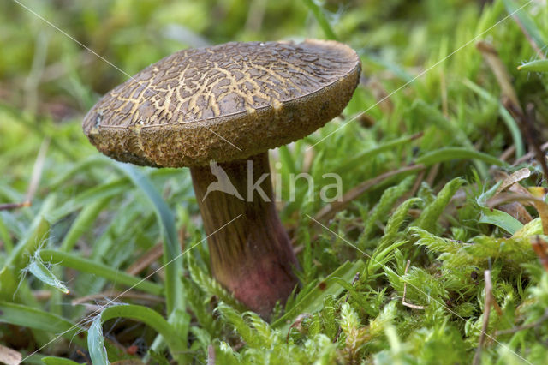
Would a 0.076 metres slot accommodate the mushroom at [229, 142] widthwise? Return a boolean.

true

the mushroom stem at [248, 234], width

0.016 metres

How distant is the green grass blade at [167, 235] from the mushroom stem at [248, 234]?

0.021 metres

